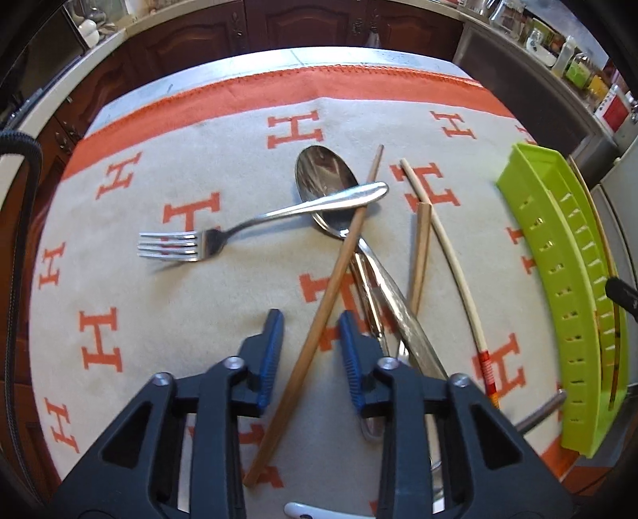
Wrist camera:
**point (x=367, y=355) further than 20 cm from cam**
no

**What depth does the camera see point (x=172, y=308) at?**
approx. 12.9 cm

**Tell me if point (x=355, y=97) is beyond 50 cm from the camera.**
no

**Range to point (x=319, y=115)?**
approx. 19.8 cm

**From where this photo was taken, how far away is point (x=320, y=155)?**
approx. 14.9 cm

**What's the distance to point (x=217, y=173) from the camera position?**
approx. 17.0 cm

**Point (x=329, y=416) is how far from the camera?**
approx. 10.8 cm

